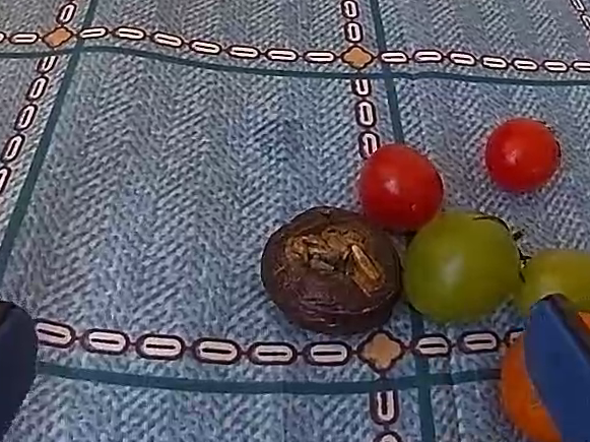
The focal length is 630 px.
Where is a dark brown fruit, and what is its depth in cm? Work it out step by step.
Position in the image: (333, 271)
Opposite edges: (263, 254), (399, 288)
Apparent span = √((399 - 263)² + (288 - 254)²) = 140 px
Actual span ≈ 4.0 cm
Distance from the camera = focal length × actual span / apparent span = 630 × 4.0 / 140 = 18.0 cm
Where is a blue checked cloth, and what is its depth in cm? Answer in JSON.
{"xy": [57, 74], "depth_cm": 23.4}
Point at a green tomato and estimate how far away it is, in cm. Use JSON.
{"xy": [463, 262], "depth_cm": 16.4}
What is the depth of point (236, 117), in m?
0.232
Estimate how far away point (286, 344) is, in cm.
17.2
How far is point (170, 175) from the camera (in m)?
0.209
